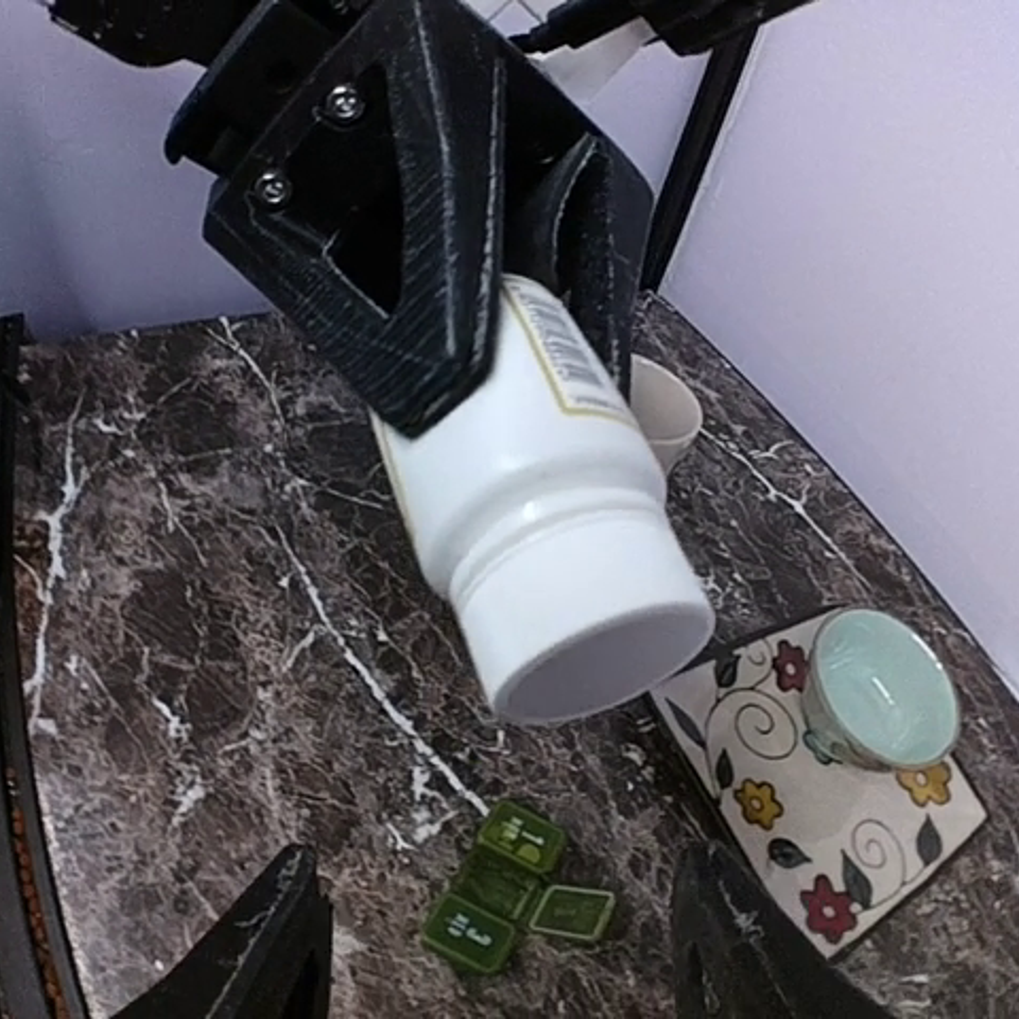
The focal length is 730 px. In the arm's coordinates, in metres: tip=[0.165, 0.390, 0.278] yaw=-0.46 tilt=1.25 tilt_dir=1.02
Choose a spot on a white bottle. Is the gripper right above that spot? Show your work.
White bottle: at (531, 497)
Going straight down, the gripper lands: below the image
Offset right in the image ≈ -0.008 m
Offset up in the image ≈ 0.028 m
Image right, in the arm's axes = (cos(yaw), sin(yaw)) = (cos(-0.46), sin(-0.46)) = (0.896, -0.444)
Image up, in the arm's axes = (-sin(yaw), cos(yaw)) = (0.444, 0.896)
Move = offset right × image right + offset up × image up = -0.008 × (0.896, -0.444) + 0.028 × (0.444, 0.896) = (0.005, 0.029) m
Goal = tip + move = (0.165, 0.390) + (0.005, 0.029) = (0.170, 0.419) m
Length of the move = √(0.005² + 0.029²) = 0.029 m
Lined up (within 0.02 m)? 0.029 ≥ 0.02, so no
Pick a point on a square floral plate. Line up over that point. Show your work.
Square floral plate: at (839, 839)
Going straight down, the gripper lands: below the image
Offset right in the image ≈ 0.279 m
Offset up in the image ≈ 0.104 m
Image right, in the arm's axes = (cos(yaw), sin(yaw)) = (cos(-0.46), sin(-0.46)) = (0.896, -0.444)
Image up, in the arm's axes = (-sin(yaw), cos(yaw)) = (0.444, 0.896)
Move = offset right × image right + offset up × image up = 0.279 × (0.896, -0.444) + 0.104 × (0.444, 0.896) = (0.296, -0.031) m
Goal = tip + move = (0.165, 0.390) + (0.296, -0.031) = (0.461, 0.359) m
Length of the move = √(0.296² + (-0.031)²) = 0.298 m
Lined up to begin with (within 0.02 m)? 0.298 ≥ 0.02, so no
